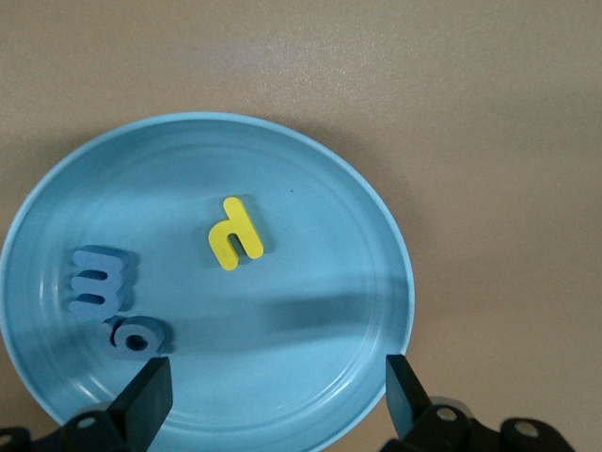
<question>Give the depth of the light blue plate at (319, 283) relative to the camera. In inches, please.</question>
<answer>It's about 7.8 inches away.</answer>
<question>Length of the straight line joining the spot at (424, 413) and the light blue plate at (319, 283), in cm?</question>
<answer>Close to 9.9 centimetres.</answer>
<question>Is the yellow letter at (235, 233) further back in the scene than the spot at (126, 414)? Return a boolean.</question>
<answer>true</answer>
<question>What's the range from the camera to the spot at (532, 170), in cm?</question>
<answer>Maybe 19.5 centimetres.</answer>
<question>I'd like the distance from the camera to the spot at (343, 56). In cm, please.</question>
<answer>It's roughly 17.1 centimetres from the lens.</answer>
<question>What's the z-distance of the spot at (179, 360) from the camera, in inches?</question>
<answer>About 8.1 inches from the camera.</answer>
